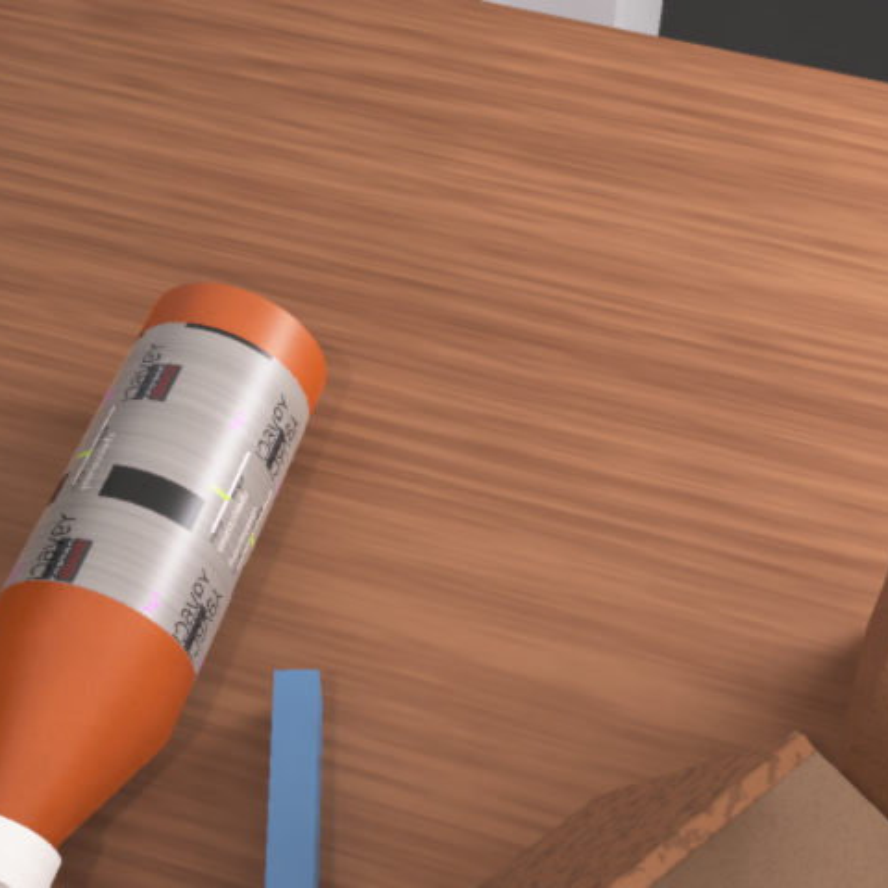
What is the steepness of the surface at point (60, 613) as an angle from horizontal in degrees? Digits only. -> 2
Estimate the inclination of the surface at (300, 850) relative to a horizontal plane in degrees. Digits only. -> 0
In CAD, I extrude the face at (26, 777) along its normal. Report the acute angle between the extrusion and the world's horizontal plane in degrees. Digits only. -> 62
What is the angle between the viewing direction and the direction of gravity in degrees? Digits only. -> 37
